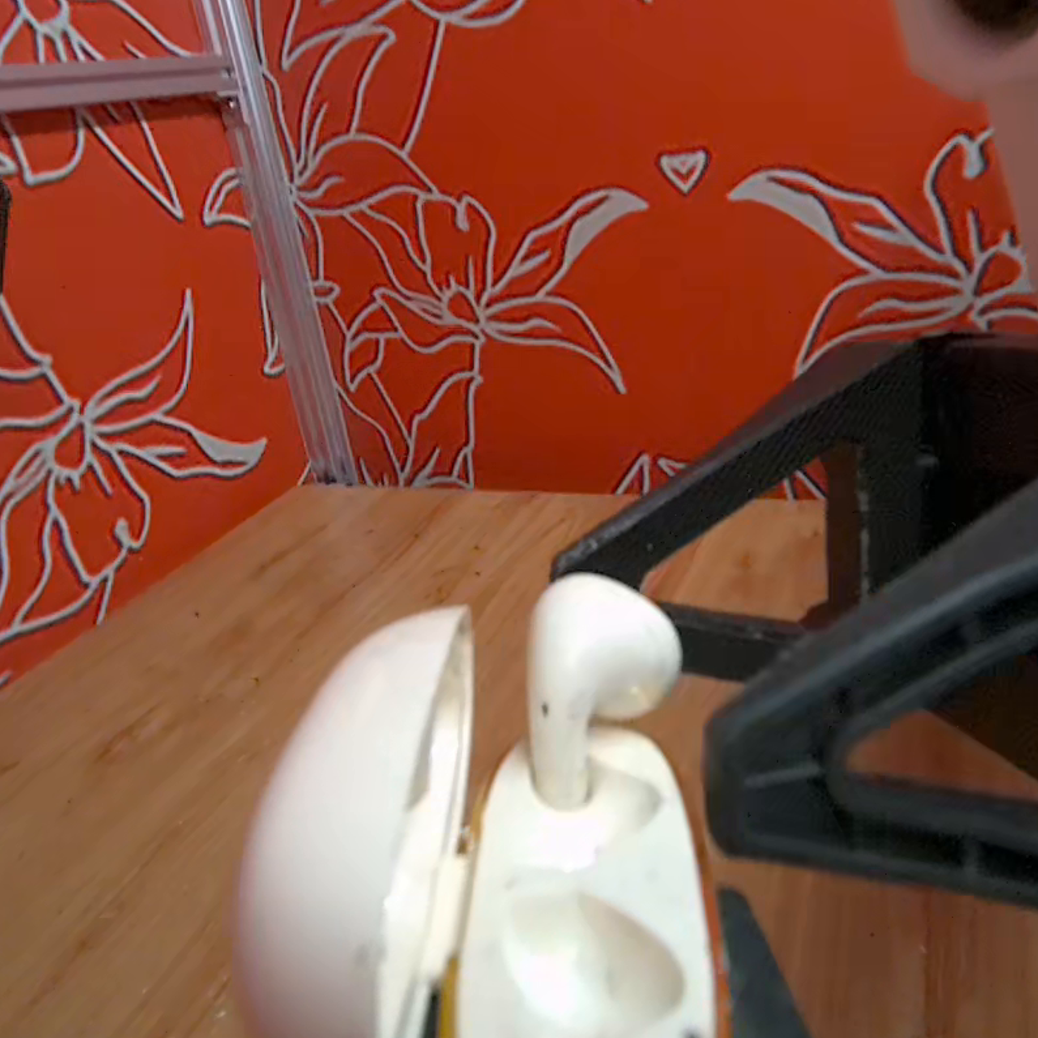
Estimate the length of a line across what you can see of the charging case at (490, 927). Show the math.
Real size: about 3.7 cm
Edges: (235, 927), (717, 927)
Size in pixels = 717 - 235 = 482 px
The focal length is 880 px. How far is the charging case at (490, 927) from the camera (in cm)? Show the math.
Depth = focal length * real size / size in pixels = 880 * 3.7 / 482 = 6.8 cm
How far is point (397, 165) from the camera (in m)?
0.859
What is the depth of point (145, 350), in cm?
79.4
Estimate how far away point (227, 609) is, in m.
0.707
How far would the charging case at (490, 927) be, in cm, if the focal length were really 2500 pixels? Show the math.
Depth = focal length * real size / size in pixels = 2500 * 3.7 / 482 = 19.2 cm
